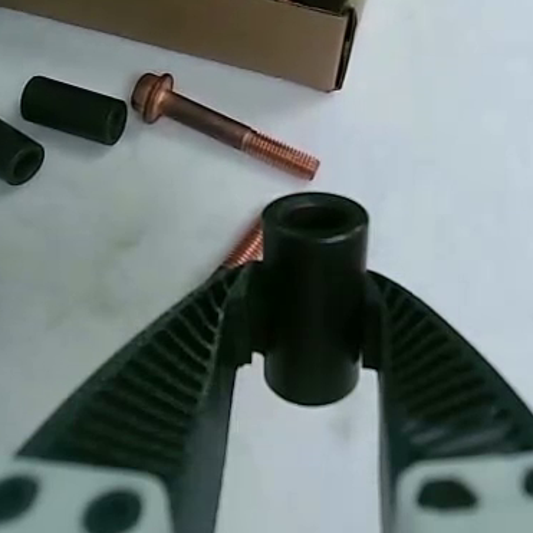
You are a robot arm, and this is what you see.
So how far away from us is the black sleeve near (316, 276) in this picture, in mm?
121 mm, roughly.
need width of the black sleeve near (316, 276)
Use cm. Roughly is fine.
It measures about 2 cm.
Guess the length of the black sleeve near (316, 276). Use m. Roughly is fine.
I make the black sleeve near (316, 276) about 0.04 m.
